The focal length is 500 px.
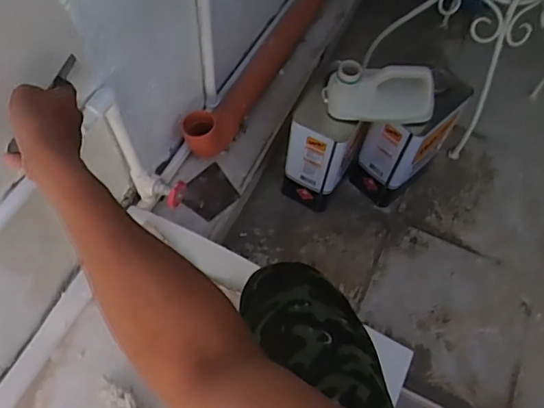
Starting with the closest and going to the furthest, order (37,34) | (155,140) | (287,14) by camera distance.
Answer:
(37,34)
(155,140)
(287,14)

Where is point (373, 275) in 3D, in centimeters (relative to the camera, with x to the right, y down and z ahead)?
(19.8, 14.0, 98.0)

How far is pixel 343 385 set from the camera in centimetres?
53.9

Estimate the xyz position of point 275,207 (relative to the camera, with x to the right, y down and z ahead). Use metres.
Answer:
(0.008, 0.008, 1.036)

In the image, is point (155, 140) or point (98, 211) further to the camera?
point (155, 140)

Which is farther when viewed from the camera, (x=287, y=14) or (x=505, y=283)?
(x=287, y=14)

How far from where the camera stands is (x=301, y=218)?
3.381 feet

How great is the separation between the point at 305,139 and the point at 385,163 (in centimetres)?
18.4

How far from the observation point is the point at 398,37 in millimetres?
1372

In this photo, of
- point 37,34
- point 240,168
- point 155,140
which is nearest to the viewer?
point 37,34

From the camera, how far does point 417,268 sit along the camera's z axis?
99.4cm

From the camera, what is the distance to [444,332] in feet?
3.01

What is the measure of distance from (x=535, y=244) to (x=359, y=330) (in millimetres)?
575

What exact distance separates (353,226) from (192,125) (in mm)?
388

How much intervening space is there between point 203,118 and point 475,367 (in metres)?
0.68

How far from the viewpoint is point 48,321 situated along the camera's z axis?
0.79 m

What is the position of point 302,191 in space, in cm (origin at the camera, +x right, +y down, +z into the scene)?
(6.2, -2.6, 101.4)

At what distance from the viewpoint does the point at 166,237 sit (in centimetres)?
86.7

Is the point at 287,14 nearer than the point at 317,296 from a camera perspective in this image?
No

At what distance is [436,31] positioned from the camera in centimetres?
130.2

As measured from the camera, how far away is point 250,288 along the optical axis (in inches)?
26.57

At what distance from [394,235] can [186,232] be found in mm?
427

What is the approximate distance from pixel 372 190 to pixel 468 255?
0.748 feet
